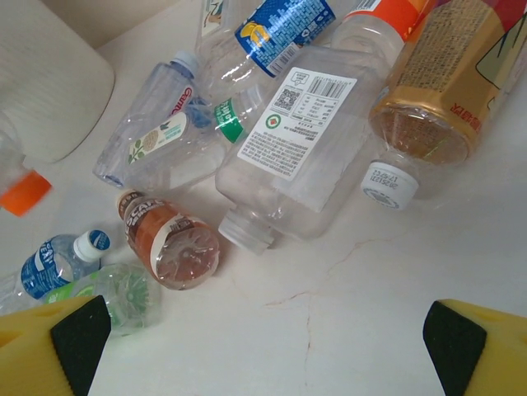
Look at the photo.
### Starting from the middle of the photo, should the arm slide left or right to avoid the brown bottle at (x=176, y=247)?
Right.

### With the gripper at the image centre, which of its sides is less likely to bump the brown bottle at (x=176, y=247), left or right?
Right.

